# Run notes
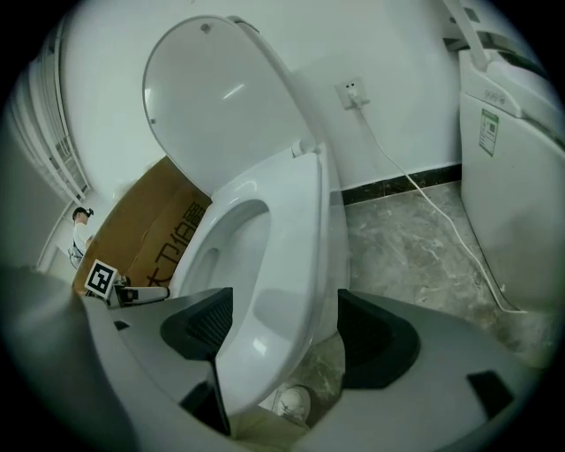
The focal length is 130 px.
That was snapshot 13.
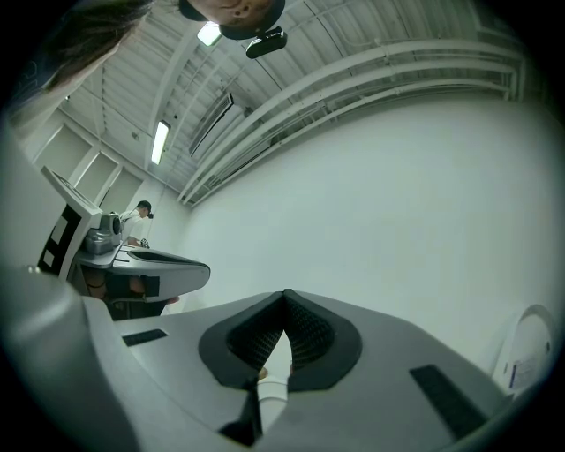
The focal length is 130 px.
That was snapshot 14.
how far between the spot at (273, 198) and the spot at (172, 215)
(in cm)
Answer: 288.4 centimetres
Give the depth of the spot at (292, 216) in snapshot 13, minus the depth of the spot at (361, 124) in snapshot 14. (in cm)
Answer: -76.8 centimetres
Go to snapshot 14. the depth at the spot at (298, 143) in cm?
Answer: 138.9 centimetres
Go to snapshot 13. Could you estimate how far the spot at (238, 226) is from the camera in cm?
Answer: 35.5 centimetres
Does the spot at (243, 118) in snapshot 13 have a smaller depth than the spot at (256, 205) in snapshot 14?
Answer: Yes
